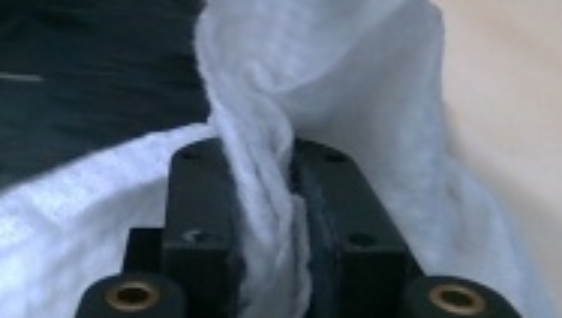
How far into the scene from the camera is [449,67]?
0.16m

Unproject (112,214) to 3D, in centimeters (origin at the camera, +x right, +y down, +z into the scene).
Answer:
(-2.4, 0.8, 9.3)

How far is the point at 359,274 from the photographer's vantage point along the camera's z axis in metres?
0.07

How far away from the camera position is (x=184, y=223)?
0.08 m

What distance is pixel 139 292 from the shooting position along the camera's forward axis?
6.8 centimetres

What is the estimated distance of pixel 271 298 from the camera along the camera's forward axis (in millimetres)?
85

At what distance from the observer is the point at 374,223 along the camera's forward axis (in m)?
0.08

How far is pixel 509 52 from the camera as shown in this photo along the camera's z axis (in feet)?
0.54

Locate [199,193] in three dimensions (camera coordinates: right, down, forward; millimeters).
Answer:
(-10, 4, 82)

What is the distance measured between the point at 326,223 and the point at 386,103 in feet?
0.11

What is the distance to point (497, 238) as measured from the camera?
111mm

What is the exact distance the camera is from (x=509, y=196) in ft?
0.47

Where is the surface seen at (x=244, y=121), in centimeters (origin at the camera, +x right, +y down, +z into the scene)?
(-0.5, -0.5, 9.4)

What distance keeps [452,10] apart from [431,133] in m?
0.07
